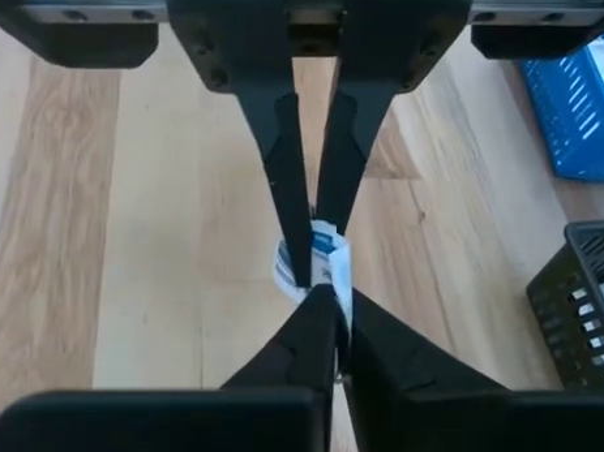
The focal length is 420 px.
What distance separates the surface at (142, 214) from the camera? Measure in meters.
The depth is 0.204 m.

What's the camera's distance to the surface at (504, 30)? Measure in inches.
Roughly 5.5 in from the viewpoint.

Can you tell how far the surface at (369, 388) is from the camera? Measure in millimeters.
Its depth is about 75 mm.

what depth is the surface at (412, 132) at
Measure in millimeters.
Roughly 265 mm.

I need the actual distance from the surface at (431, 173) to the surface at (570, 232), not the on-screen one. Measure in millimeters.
Just about 87 mm.

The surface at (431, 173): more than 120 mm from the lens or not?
yes

